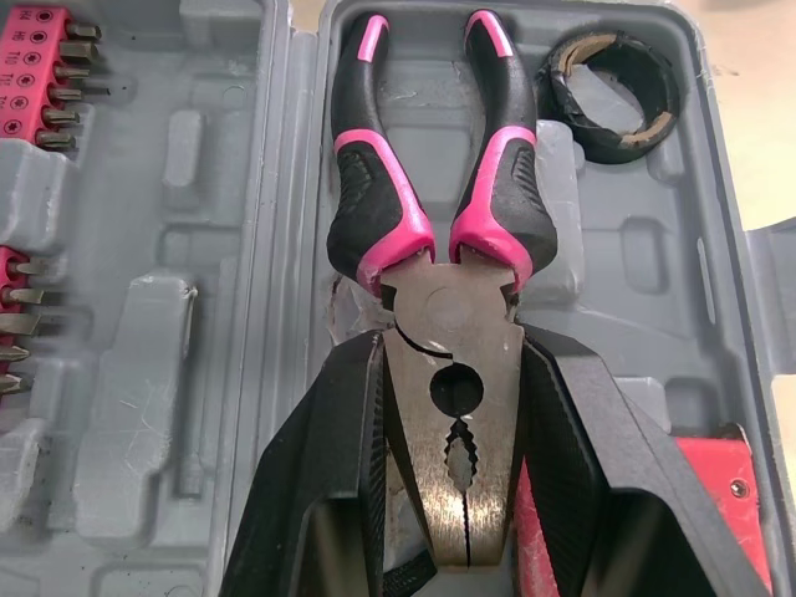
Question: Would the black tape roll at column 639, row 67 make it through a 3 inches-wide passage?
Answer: yes

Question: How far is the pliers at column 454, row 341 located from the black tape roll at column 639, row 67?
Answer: Roughly 5.1 inches.

